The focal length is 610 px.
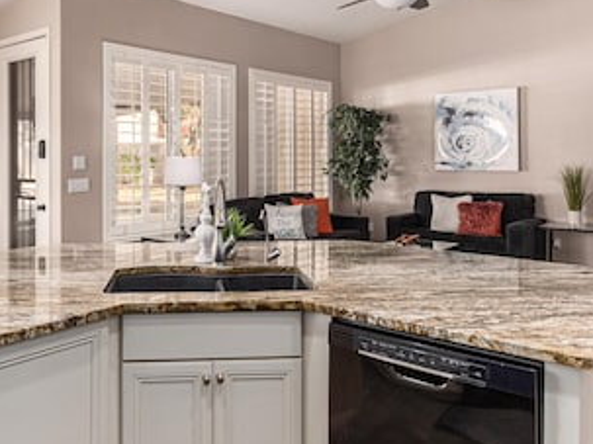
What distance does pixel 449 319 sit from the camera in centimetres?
186

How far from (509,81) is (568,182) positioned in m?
1.29

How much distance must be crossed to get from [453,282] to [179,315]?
1.02 m

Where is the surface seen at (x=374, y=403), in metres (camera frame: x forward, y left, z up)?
(1.95, -0.22, -0.54)

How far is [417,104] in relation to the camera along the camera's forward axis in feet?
24.7

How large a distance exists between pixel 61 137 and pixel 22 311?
299 centimetres

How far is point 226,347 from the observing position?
6.78 feet

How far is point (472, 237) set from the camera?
6.56 m

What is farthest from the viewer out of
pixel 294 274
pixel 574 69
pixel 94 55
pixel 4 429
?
pixel 574 69

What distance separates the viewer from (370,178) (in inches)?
292

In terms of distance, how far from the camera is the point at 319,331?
82.4 inches

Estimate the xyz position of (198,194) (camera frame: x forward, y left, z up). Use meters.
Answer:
(5.93, 0.97, 0.28)

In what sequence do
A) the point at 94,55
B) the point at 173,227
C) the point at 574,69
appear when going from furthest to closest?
the point at 574,69 → the point at 173,227 → the point at 94,55

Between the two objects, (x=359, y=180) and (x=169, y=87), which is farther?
(x=359, y=180)

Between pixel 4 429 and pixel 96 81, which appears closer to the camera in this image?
pixel 4 429

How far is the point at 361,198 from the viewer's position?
742 cm

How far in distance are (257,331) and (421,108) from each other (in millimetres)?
5936

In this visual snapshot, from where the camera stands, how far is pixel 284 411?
2129 millimetres

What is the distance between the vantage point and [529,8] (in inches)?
267

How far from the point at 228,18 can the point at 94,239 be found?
8.96 feet

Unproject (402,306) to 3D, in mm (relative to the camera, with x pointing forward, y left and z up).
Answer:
(2004, -319, -253)

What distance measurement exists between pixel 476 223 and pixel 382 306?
16.2 feet

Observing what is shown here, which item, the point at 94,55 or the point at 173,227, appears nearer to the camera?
the point at 94,55
